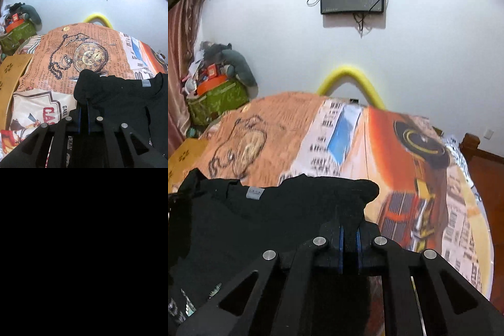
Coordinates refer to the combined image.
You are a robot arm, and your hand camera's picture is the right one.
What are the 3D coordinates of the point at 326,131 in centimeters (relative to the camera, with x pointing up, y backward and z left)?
(8.9, -37.9, 2.3)

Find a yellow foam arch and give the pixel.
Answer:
(351, 75)

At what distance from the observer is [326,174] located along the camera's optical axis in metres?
0.27

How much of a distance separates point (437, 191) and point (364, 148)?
0.18 meters

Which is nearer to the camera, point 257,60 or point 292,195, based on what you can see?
point 292,195

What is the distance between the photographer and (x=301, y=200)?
153 millimetres

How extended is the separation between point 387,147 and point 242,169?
0.35 meters

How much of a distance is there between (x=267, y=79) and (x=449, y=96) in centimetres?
147.8

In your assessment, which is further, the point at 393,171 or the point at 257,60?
the point at 257,60

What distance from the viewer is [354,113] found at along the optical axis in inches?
15.90

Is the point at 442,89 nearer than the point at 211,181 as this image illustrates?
No

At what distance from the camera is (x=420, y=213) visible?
22.3 cm

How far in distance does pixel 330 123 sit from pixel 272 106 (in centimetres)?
21.8

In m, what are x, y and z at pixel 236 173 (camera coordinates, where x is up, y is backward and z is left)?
(-0.012, -0.357, 0.259)

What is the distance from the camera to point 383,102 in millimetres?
1073

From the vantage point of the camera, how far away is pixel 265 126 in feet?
1.32

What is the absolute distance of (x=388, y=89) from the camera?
0.99 meters

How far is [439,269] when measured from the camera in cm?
5.0
